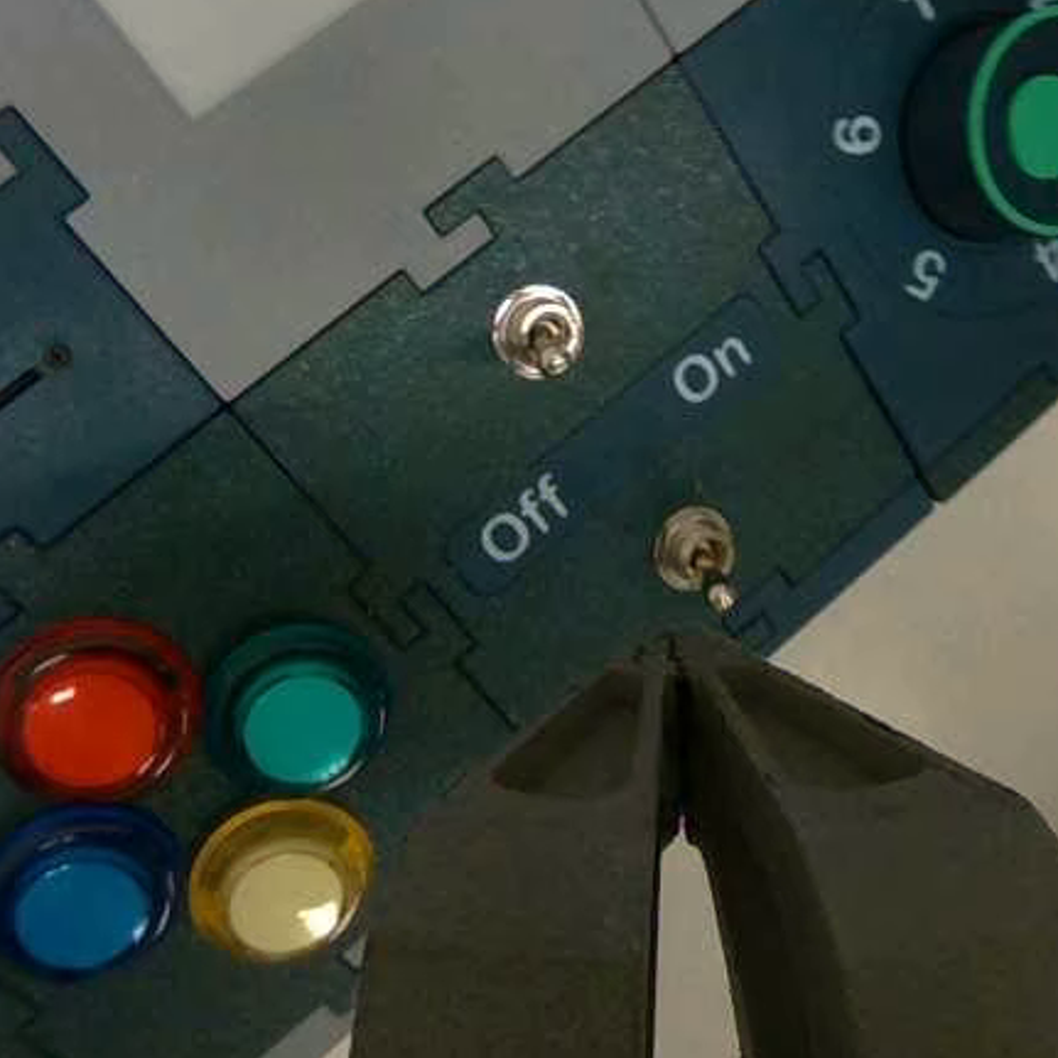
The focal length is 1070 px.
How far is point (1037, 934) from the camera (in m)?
0.070
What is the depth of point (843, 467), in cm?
21.9
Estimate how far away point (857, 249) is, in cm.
21.0
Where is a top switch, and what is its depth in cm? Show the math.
Location: (536, 332)
Endpoints: (489, 332), (583, 332)
Size in pixels = 583 - 489 = 94 px
Physical size ≈ 1.7 cm
Distance from the camera = focal length · physical size / size in pixels = 1070 · 1.7 / 94 = 19.4 cm
